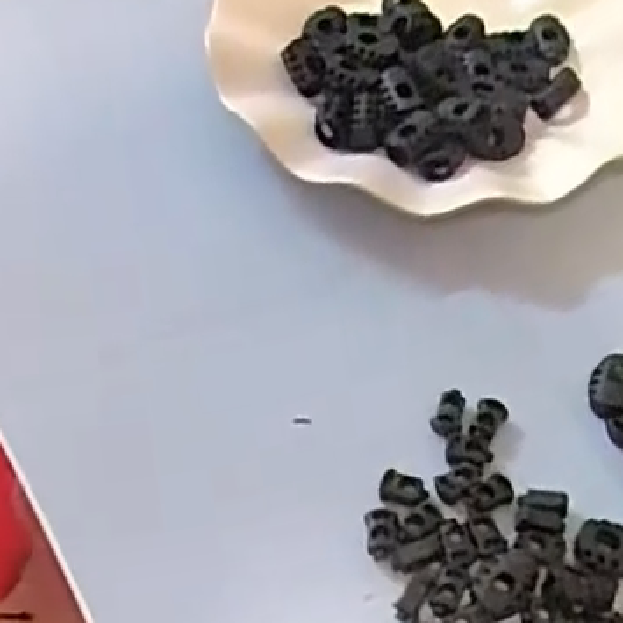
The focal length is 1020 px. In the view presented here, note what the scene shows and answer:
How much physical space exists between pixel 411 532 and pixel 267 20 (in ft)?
0.745

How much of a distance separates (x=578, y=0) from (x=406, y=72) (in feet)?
0.297

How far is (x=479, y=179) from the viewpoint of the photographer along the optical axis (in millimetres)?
370

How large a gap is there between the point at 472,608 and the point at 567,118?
0.200 metres

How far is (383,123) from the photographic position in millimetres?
389

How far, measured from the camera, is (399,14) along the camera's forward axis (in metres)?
0.425

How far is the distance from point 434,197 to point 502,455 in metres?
0.098

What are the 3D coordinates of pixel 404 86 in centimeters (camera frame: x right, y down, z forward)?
(3.6, -8.6, 39.5)

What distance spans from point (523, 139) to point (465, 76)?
0.034 m

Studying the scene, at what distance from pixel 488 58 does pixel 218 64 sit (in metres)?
0.108

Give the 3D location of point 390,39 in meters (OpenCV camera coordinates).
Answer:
(0.032, -0.108, 0.413)

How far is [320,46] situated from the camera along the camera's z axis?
1.355ft

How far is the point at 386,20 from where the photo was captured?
16.69 inches

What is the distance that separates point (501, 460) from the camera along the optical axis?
1.081ft

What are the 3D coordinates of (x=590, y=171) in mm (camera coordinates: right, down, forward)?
(102, -51, 370)

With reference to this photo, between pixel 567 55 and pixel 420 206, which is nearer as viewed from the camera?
pixel 420 206

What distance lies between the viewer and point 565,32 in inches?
16.73

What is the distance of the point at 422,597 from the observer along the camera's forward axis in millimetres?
298

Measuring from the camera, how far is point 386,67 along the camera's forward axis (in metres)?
0.400
